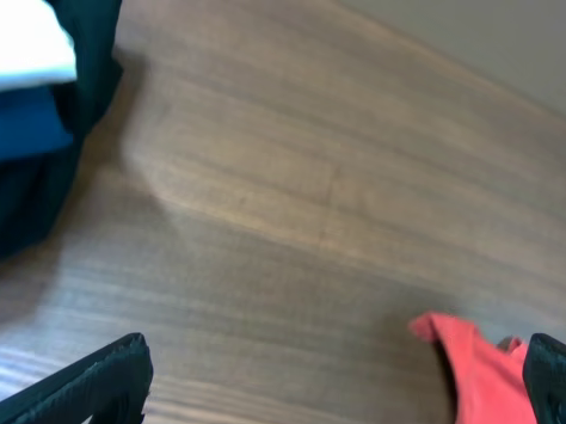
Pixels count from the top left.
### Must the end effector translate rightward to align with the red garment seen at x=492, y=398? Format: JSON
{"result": true}

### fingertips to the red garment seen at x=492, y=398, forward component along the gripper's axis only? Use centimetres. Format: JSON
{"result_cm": 15.7}

